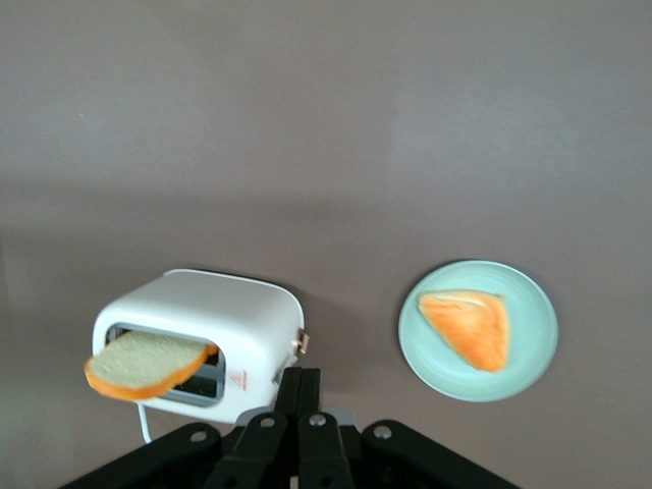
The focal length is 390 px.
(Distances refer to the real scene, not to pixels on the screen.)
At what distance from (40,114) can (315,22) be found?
1.432 ft

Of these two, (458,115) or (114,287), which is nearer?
(458,115)

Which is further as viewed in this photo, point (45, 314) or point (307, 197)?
point (45, 314)

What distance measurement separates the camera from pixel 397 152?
512 millimetres

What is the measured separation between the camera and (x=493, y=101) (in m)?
0.482

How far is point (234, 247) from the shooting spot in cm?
57.4

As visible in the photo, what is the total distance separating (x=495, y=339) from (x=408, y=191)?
22.4 centimetres

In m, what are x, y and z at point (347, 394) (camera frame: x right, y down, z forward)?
(0.026, 0.224, 0.589)

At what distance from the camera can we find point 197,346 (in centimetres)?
44.6

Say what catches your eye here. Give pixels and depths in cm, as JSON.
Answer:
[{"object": "orange triangular pastry", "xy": [471, 329], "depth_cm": 49.8}, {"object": "cream-white toaster", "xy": [234, 317], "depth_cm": 44.7}, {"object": "toaster button", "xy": [302, 342], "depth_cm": 54.5}, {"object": "green plate", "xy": [530, 357], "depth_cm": 52.3}]

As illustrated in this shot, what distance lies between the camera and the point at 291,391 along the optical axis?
0.128 metres

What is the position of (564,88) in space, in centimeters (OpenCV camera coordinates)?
(28.2, -18.9, 46.7)

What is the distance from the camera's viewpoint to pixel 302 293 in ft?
1.872

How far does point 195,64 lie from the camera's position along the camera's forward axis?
0.534 metres

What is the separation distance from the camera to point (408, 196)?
0.520m

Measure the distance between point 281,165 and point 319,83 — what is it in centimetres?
11.9

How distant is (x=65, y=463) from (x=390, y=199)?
0.747 m

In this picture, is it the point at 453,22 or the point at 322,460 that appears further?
the point at 453,22
